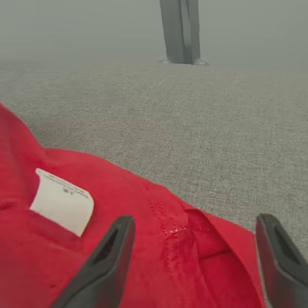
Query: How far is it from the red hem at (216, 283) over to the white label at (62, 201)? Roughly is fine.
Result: roughly 8 cm
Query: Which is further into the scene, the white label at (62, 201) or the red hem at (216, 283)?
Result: the red hem
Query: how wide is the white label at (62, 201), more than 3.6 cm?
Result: no
